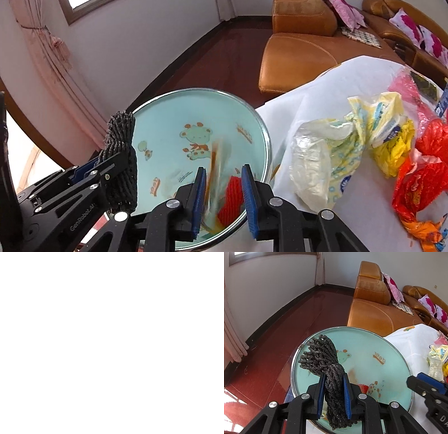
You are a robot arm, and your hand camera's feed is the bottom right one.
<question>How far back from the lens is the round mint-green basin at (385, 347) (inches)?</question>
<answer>Depth: 9.0 in.</answer>
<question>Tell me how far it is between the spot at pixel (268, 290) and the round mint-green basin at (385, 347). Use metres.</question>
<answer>approx 1.251 m</answer>
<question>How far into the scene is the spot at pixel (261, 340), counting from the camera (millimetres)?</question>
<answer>Roughly 941 mm from the viewpoint.</answer>
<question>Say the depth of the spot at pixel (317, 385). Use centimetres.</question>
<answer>Its depth is about 9.4 cm.</answer>
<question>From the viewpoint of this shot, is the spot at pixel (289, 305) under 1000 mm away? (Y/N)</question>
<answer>N</answer>
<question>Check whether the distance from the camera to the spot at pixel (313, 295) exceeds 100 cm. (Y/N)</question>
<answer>Y</answer>
